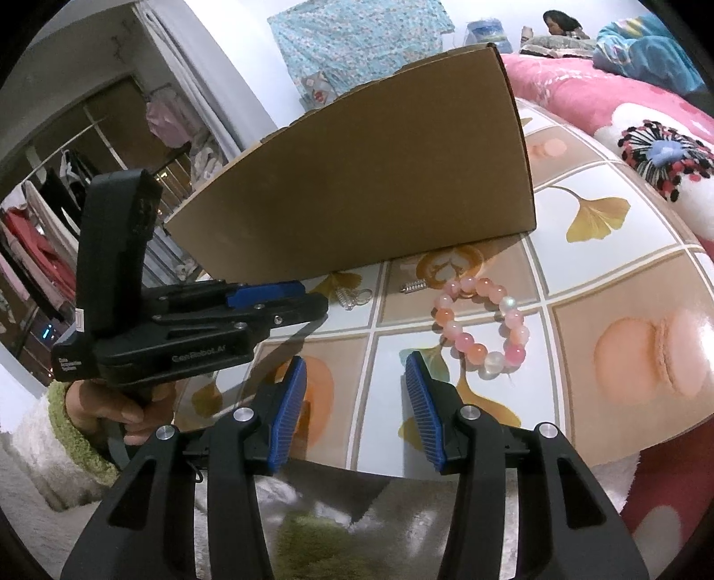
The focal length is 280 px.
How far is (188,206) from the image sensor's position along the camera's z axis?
188 millimetres

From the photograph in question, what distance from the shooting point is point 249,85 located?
1368 mm

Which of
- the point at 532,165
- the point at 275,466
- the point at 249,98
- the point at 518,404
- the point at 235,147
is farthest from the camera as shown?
the point at 235,147

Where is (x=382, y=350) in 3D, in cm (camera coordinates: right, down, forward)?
(1.6, 3.1, 15.0)

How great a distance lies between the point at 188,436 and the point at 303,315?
4.54 inches

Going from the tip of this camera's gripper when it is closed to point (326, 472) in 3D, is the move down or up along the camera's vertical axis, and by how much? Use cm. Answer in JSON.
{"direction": "down", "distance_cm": 5.4}

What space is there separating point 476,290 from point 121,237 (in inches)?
7.20

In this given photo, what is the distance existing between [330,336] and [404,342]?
53 millimetres

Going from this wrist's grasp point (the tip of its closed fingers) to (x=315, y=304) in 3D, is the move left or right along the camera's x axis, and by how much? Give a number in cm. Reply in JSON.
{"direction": "left", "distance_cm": 2.6}

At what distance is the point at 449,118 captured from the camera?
0.351 feet

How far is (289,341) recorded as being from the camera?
0.19 metres

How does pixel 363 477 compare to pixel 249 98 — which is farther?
pixel 249 98

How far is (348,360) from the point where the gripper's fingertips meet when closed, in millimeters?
28

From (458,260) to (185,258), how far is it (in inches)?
109.20

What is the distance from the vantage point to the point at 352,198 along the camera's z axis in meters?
0.16

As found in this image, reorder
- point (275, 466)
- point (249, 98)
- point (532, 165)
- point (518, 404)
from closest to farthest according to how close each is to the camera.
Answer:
point (275, 466) → point (518, 404) → point (532, 165) → point (249, 98)

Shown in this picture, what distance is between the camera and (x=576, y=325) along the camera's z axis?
3.72 inches

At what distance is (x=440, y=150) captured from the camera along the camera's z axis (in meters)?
0.12

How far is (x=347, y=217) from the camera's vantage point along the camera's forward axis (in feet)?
0.56

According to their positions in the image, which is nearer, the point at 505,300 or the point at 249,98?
the point at 505,300

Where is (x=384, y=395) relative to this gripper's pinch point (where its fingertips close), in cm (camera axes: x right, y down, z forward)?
(1.4, 1.4, 0.1)

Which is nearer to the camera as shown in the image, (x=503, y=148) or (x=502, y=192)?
(x=503, y=148)

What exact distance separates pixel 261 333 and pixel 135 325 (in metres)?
0.07

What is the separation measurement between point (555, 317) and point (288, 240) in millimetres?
182

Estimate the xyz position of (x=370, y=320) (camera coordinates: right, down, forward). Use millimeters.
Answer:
(10, 16, 169)

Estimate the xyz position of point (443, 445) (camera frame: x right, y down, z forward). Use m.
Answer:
(0.025, 0.041, 0.064)

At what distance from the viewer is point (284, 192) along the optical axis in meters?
0.16
